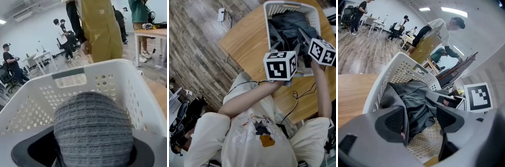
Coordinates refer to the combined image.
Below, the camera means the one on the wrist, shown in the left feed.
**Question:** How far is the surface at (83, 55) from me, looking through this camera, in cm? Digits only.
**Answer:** 335.1

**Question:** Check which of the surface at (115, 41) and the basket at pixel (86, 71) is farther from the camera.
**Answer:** surface at (115, 41)

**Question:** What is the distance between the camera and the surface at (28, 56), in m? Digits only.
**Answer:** 3.955

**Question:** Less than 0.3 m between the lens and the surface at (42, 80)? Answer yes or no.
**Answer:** yes

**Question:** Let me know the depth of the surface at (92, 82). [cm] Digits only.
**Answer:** 18.7

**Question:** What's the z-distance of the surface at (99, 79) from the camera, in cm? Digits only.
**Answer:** 18.0

